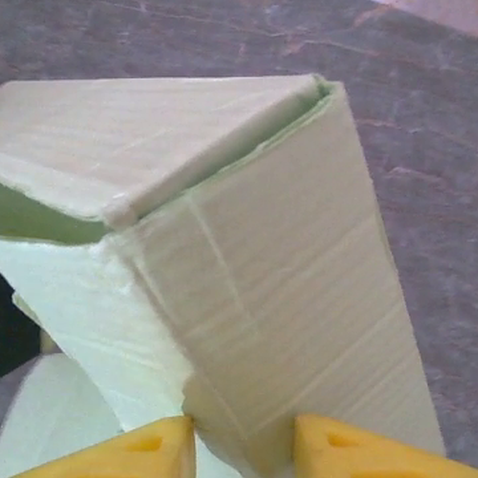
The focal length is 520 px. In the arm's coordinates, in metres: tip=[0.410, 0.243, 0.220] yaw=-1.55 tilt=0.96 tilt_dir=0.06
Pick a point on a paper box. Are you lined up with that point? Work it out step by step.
Paper box: at (185, 227)
Going straight down, the gripper lands at: (243, 437)
Error right in the picture ≈ -0.007 m
Error up in the picture ≈ 0.022 m
Picture right, in the arm's axes = (cos(yaw), sin(yaw)) = (cos(-1.55), sin(-1.55)) = (0.021, -1.000)
Picture up, in the arm's axes = (-sin(yaw), cos(yaw)) = (1.000, 0.021)
Move = error right × picture right + error up × picture up = -0.007 × (0.021, -1.000) + 0.022 × (1.000, 0.021) = (0.022, 0.007) m
New position = tip + move = (0.410, 0.243) + (0.022, 0.007) = (0.432, 0.250) m
Length of the move = √(0.022² + 0.007²) = 0.023 m
Lined up (within 0.02 m)? 0.023 ≥ 0.02, so no
